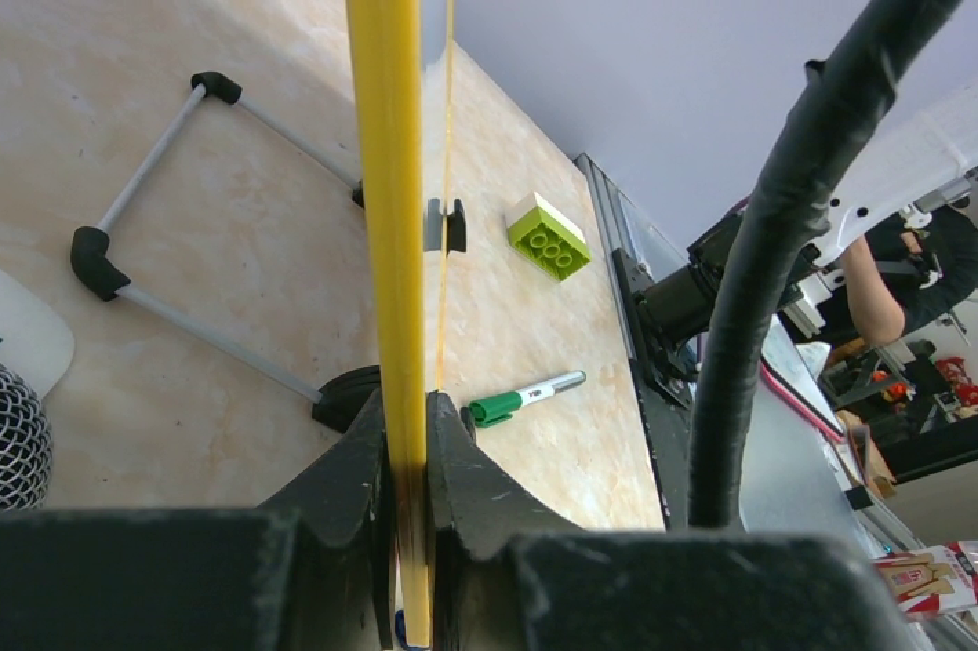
Prompt: left or right to line up w/ the green marker? Answer in a sentence.
Response: The green marker is positioned to the gripper's right.

Prompt: how far till the fingertips are even with the green marker
Answer in a sentence.
Response: The axial distance from the jaws to the green marker is 8.7 cm.

